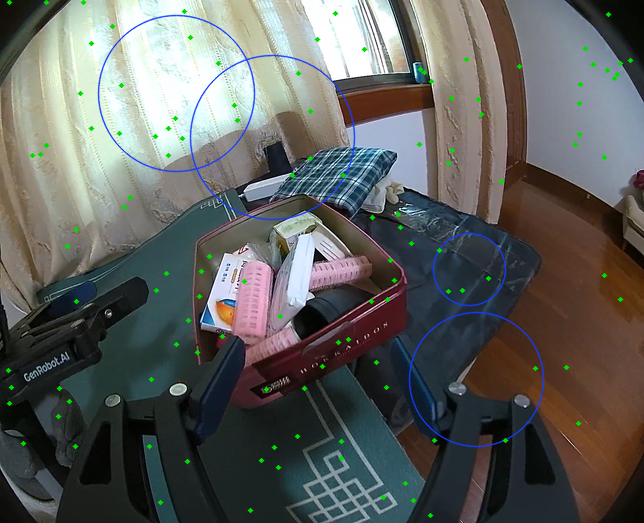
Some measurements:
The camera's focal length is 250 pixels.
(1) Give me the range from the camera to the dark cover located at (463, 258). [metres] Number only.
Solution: 0.253
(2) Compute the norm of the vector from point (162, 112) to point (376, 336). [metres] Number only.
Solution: 0.694
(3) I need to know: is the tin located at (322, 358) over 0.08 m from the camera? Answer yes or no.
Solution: yes
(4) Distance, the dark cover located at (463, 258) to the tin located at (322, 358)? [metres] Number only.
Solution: 0.200
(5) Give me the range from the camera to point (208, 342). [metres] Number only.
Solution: 0.206
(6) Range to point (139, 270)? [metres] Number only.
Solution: 0.473
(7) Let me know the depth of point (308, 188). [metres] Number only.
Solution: 0.382
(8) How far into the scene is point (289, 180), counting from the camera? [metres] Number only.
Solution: 0.438
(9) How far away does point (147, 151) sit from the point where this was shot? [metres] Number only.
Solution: 0.459
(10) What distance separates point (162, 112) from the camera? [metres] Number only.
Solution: 0.438
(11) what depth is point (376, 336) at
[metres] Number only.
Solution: 0.200
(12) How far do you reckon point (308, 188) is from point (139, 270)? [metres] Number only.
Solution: 0.433
